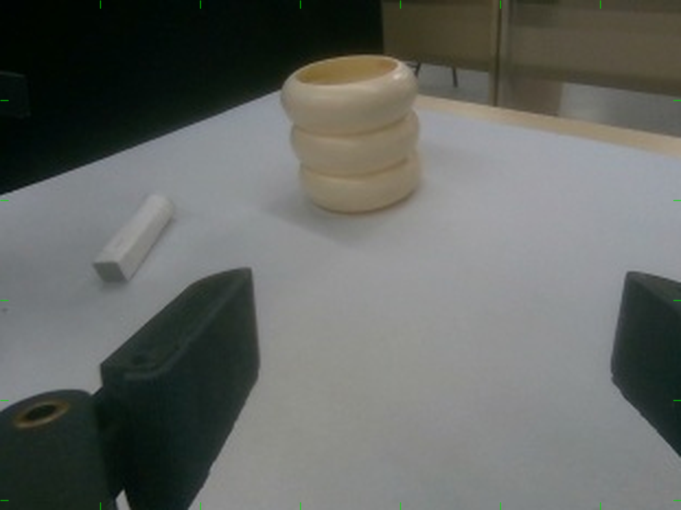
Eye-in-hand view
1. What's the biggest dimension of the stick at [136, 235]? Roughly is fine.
3 inches
